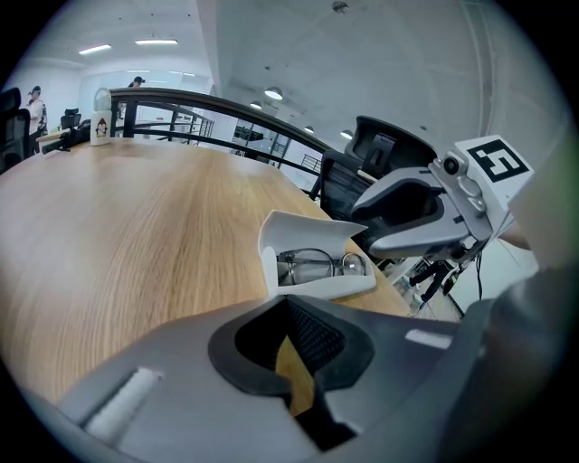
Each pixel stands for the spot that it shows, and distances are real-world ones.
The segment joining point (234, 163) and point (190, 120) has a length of 308.8 centimetres.
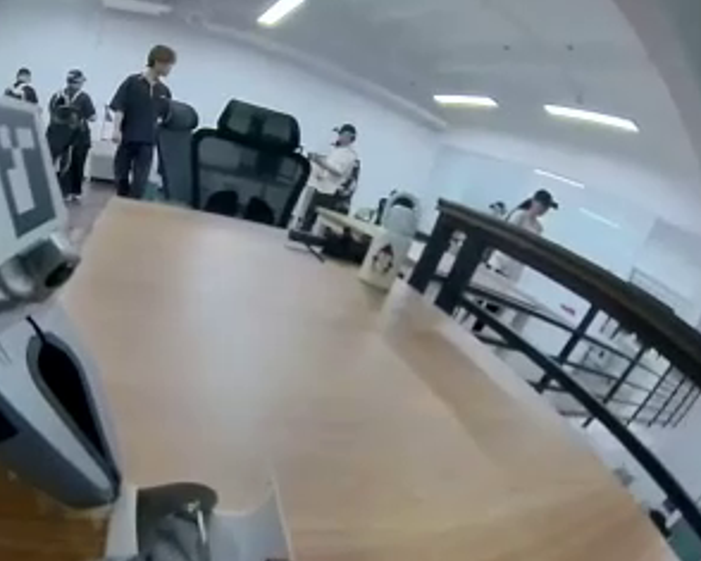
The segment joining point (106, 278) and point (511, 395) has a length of 66.8 centimetres.
